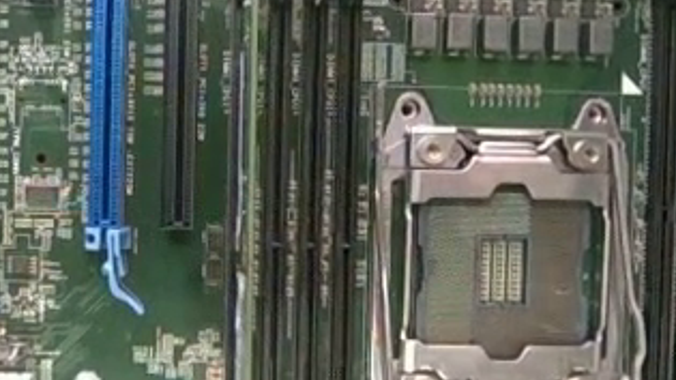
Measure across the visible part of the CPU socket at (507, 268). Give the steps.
Real span: about 7.8 cm
Edge pixels: (374, 268), (632, 268)
Apparent span = 632 - 374 = 258 px
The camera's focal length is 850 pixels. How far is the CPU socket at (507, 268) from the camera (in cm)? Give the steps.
Distance = focal length * real span / apparent span = 850 * 7.8 / 258 = 25.7 cm
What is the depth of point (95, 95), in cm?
23.6
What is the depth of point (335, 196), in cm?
24.6
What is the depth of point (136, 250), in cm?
24.6
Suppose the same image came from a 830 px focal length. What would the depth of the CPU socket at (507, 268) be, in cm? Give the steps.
Distance = focal length * real span / apparent span = 830 * 7.8 / 258 = 25.1 cm
